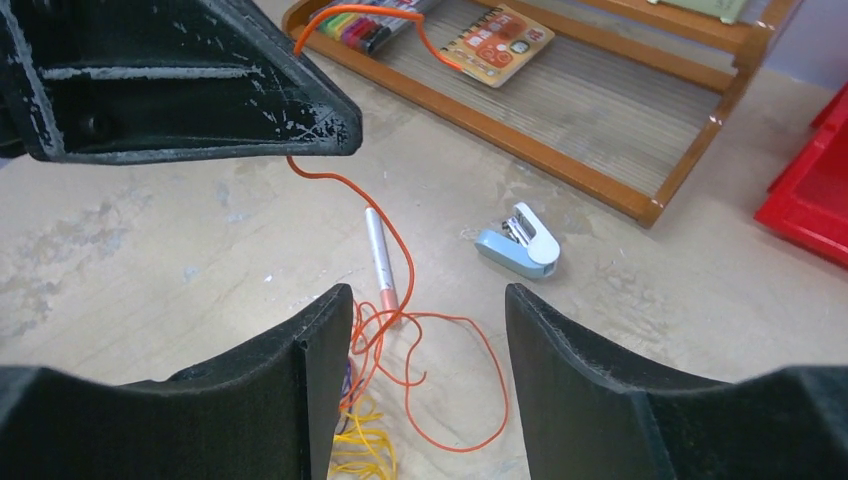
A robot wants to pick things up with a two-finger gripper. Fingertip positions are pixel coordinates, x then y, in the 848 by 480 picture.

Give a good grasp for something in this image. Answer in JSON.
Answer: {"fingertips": [[464, 247], [569, 256]]}

